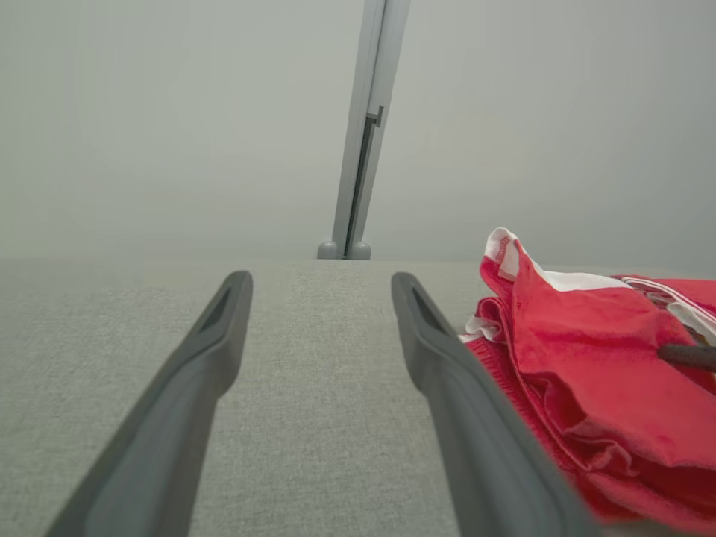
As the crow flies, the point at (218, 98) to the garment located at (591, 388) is 62.7 cm.
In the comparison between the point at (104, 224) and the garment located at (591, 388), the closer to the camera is the garment located at (591, 388).
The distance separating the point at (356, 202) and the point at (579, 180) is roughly 47.8 cm.
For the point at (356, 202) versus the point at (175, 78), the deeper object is the point at (356, 202).
